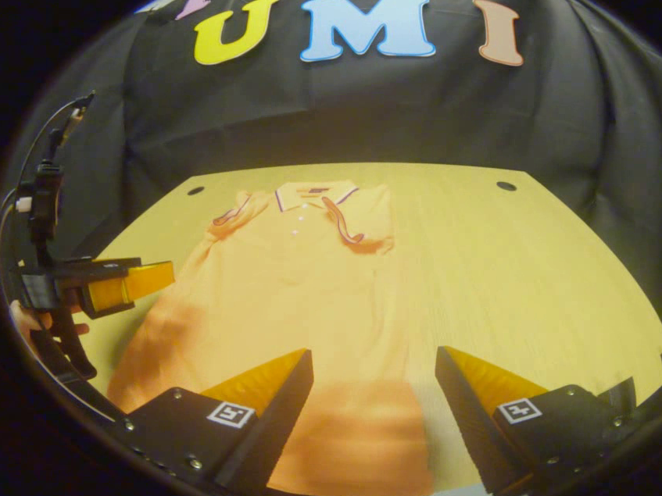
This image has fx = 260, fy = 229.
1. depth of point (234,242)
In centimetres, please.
40.2 centimetres or so.
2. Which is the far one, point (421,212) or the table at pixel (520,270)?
Point (421,212).
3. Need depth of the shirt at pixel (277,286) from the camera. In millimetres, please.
It's roughly 317 millimetres from the lens.
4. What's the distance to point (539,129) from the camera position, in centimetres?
Roughly 44.3 centimetres.
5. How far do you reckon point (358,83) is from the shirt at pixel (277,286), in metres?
Looks like 0.592 metres.
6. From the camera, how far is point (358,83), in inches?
That's 20.2 inches.
